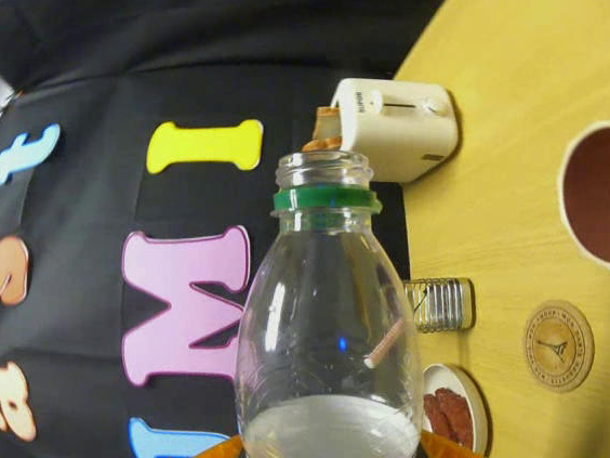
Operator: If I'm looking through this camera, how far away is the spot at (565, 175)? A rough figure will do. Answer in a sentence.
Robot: Looking through the camera, the spot at (565, 175) is about 6 in away.
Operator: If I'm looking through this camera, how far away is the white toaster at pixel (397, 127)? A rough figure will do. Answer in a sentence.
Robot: Looking through the camera, the white toaster at pixel (397, 127) is about 17 in away.
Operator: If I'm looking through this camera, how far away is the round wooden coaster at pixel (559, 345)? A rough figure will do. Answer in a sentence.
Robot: Looking through the camera, the round wooden coaster at pixel (559, 345) is about 10 in away.
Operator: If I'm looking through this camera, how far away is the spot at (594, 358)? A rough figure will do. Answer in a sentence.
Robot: Looking through the camera, the spot at (594, 358) is about 8 in away.
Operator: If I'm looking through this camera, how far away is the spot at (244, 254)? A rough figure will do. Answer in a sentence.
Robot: Looking through the camera, the spot at (244, 254) is about 28 in away.
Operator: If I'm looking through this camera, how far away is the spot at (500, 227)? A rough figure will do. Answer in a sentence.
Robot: Looking through the camera, the spot at (500, 227) is about 15 in away.
